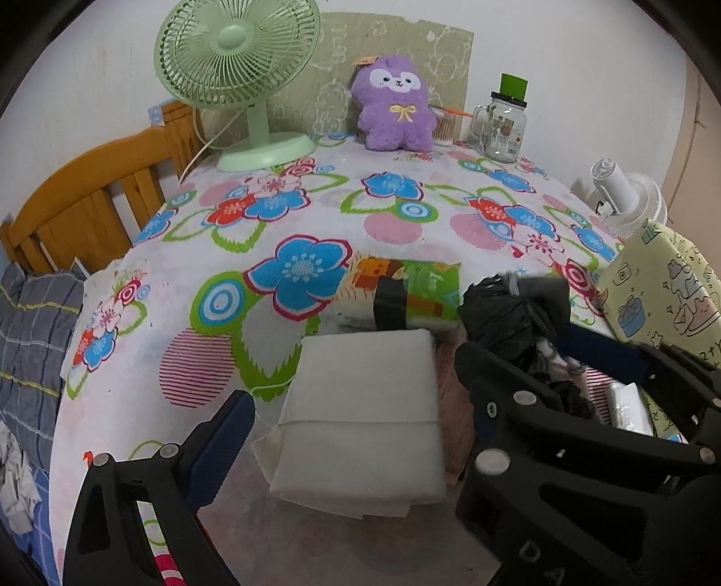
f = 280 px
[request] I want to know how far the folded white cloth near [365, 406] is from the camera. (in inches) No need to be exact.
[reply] ~4 inches
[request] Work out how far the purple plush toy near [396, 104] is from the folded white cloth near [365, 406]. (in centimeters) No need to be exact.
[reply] ~45 centimeters
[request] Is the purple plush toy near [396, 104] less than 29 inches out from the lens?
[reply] yes
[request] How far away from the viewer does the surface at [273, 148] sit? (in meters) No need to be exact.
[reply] ~0.38 meters
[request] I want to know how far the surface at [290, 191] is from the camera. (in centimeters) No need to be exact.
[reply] ~31 centimeters
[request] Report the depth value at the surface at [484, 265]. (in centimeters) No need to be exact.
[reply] ~22 centimeters
